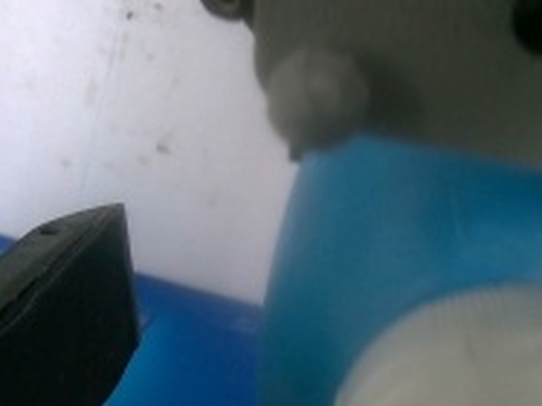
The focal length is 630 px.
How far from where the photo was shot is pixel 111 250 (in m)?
0.111

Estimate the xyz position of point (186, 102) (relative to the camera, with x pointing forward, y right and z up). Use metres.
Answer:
(0.370, -0.047, 0.058)

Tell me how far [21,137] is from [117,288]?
0.302 metres

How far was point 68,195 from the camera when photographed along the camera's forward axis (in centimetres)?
39.3

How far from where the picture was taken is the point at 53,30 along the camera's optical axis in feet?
1.214

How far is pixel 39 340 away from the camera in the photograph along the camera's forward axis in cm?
9.1

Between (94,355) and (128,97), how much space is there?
285 millimetres

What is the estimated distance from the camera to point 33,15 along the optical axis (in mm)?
369

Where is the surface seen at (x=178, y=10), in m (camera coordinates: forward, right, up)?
(0.358, -0.050, 0.108)

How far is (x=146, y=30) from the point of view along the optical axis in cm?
36.3

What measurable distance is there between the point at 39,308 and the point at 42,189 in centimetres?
32.1

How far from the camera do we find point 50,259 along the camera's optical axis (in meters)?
0.099

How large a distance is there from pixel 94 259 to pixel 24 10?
0.308 metres

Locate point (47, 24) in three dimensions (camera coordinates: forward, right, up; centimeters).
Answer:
(37.0, -12.3, 10.0)

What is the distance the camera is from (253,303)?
15.50 inches

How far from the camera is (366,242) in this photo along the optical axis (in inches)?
3.10

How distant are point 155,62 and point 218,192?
3.25 inches

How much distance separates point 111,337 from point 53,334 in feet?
0.061
